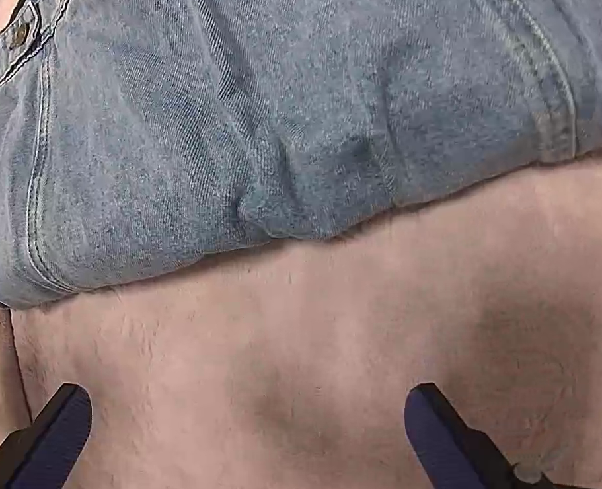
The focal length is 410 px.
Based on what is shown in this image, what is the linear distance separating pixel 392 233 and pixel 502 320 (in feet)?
0.164

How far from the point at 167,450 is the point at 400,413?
0.373 ft

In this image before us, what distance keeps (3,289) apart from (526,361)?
0.284 m

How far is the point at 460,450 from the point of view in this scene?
7.6 centimetres

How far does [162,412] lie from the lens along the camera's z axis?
174 mm

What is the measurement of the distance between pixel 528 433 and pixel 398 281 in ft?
0.248

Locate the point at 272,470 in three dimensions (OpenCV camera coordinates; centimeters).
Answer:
(-1.0, 9.4, 15.1)

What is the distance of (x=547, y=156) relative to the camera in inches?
4.57

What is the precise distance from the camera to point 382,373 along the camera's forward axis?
14.0cm

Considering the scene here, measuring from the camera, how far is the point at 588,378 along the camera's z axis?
0.366ft

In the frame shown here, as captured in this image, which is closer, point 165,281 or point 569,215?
point 569,215

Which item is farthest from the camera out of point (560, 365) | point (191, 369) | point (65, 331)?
point (65, 331)

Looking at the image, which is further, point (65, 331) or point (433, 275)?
point (65, 331)

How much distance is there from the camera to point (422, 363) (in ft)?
0.445

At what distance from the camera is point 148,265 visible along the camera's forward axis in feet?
0.531

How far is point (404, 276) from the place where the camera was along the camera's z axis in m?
0.141

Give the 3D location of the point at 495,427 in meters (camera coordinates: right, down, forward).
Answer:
(0.072, 0.063, 0.123)

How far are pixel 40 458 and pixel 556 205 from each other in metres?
0.168

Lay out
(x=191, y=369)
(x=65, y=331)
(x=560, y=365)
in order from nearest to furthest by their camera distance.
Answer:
(x=560, y=365) → (x=191, y=369) → (x=65, y=331)

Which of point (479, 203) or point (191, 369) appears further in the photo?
point (191, 369)

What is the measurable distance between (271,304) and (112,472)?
144 millimetres

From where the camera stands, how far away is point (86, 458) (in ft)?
0.635

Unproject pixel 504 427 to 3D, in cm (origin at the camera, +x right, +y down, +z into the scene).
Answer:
(7.6, 6.3, 12.2)
